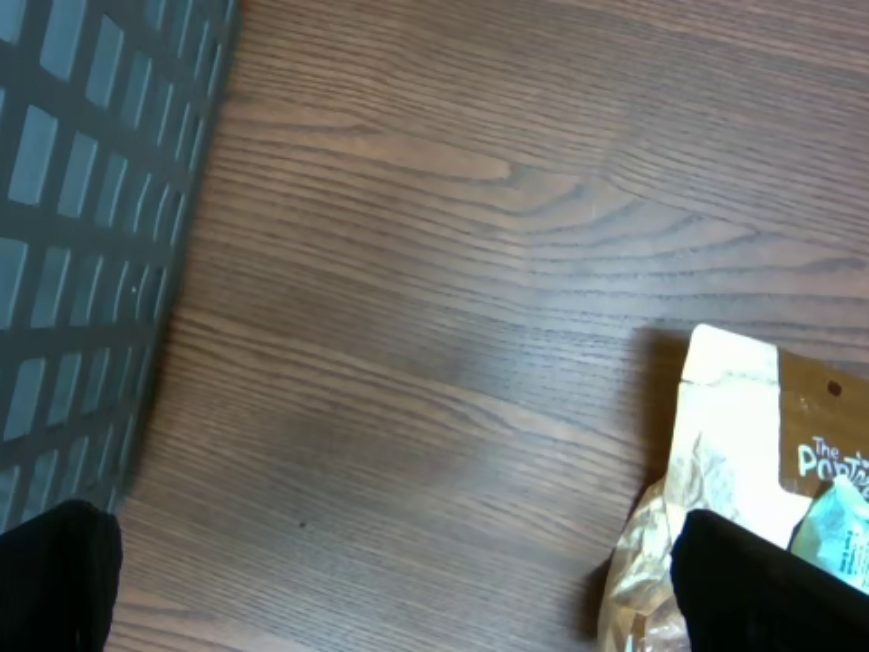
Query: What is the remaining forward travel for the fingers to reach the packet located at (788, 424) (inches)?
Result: About 5.6in.
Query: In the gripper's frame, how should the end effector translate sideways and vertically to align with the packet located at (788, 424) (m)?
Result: 0.176m to the right, then 0.079m down.
